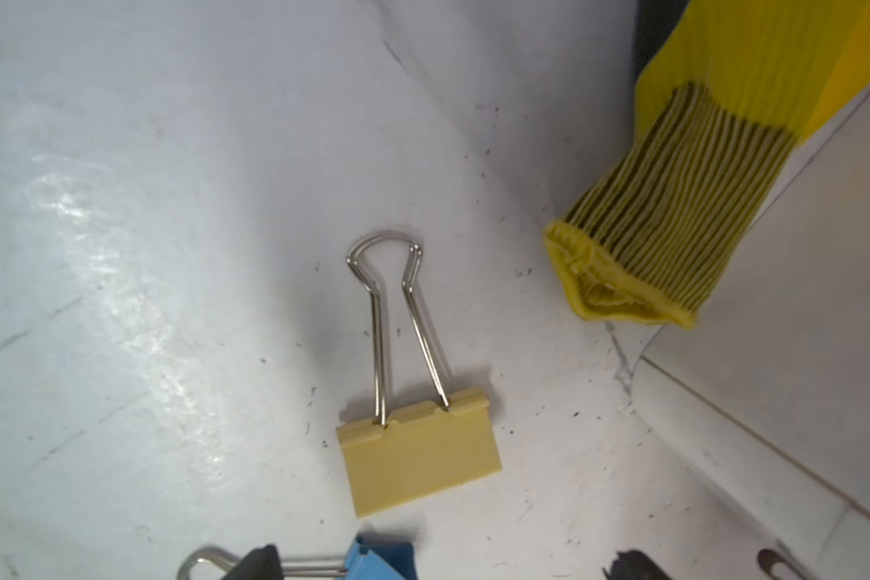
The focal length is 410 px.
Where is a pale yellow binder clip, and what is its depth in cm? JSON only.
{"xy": [426, 448], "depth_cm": 14.0}
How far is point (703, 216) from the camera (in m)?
0.11
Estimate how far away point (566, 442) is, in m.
0.17
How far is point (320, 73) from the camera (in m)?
0.10
